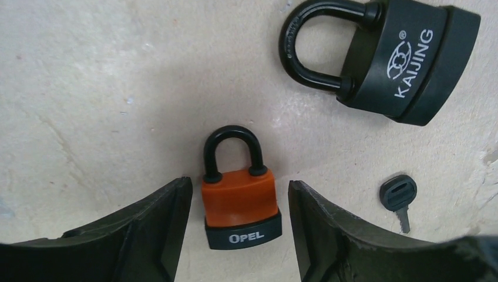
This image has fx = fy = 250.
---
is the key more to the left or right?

right

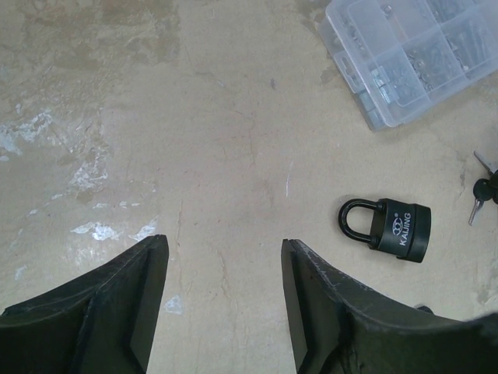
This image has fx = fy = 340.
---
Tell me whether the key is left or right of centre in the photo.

right

